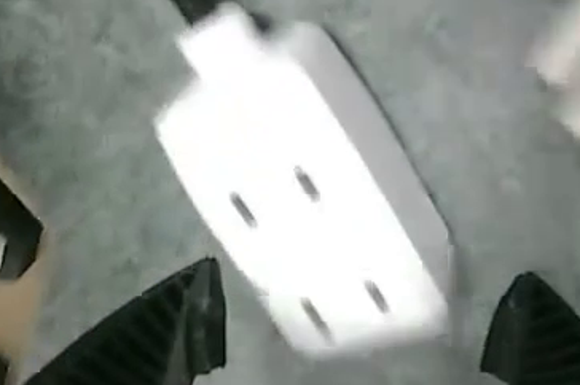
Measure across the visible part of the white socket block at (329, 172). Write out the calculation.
Real size ≈ 3.7 cm
Edge pixels: (219, 240), (394, 133)
Size in pixels = √((394 - 219)² + (240 - 133)²) = 205 px
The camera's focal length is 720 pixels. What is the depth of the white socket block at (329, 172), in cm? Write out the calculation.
Depth = focal length × real size / size in pixels = 720 × 3.7 / 205 = 13.0 cm
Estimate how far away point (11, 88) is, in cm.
13.9
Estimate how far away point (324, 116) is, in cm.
10.9
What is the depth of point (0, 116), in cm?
14.4
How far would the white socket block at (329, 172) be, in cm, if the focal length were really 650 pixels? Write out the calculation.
Depth = focal length × real size / size in pixels = 650 × 3.7 / 205 = 11.7 cm
